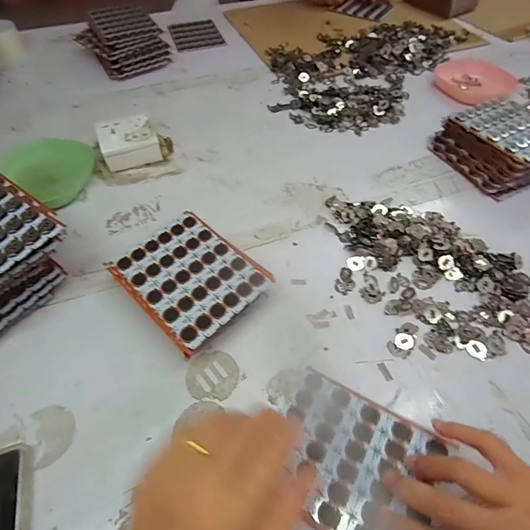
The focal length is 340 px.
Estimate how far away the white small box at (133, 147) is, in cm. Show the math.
Edge pixels: (99, 149), (158, 136)
True size ≈ 9.8 cm
Size in pixels = sqrt((158 - 99)^2 + (149 - 136)^2) = 60 px
Distance from the camera = focal length * true size / size in pixels = 340 * 9.8 / 60 = 55.5 cm
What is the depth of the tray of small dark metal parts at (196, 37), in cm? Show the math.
Edge pixels: (172, 40), (220, 33)
True size ≈ 12.0 cm
Size in pixels = sqrt((220 - 172)^2 + (40 - 33)^2) = 49 px
Distance from the camera = focal length * true size / size in pixels = 340 * 12.0 / 49 = 83.3 cm
